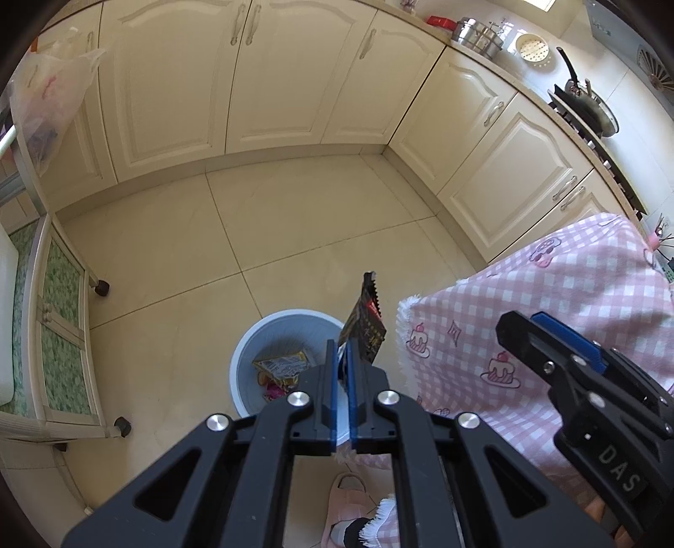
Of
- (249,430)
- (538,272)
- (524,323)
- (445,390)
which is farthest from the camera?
(445,390)

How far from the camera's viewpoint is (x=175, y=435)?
0.463m

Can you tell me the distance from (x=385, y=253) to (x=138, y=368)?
0.907m

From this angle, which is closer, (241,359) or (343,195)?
(241,359)

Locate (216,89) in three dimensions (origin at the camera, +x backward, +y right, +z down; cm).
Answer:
(-58.3, -38.7, -60.4)

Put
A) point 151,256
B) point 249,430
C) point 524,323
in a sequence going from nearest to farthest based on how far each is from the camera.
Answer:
point 249,430, point 524,323, point 151,256

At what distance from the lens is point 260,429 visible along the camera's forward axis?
0.212ft

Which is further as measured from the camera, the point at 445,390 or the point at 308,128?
the point at 308,128

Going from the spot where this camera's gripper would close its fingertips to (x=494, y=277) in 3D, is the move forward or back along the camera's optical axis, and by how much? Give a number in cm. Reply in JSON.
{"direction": "forward", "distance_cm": 14.4}

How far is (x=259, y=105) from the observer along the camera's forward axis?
0.726 m

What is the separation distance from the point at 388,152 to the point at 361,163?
0.216 meters

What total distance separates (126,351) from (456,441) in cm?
76.9

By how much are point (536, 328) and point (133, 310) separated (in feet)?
2.708

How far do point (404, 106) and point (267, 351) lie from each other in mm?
1241

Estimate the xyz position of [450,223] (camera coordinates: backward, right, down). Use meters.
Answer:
(-1.161, 0.538, -0.283)

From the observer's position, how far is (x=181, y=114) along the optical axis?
58.6 cm

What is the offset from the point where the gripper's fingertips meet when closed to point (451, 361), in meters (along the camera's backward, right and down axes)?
(-0.190, 0.153, 0.074)

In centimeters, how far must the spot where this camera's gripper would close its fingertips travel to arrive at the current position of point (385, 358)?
67.3

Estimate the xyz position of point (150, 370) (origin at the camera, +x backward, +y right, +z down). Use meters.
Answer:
(-0.515, -0.492, 0.232)

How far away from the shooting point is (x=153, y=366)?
523 millimetres

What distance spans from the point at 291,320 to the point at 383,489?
557 millimetres

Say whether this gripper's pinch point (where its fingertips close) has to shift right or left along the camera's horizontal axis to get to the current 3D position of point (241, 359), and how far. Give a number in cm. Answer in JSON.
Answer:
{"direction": "left", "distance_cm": 16.0}

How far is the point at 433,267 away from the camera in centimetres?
102.8

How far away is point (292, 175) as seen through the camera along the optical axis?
1012 mm

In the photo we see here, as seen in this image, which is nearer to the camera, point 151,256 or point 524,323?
point 524,323

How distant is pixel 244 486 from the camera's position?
0.142 feet

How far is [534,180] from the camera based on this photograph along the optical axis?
29.03 inches
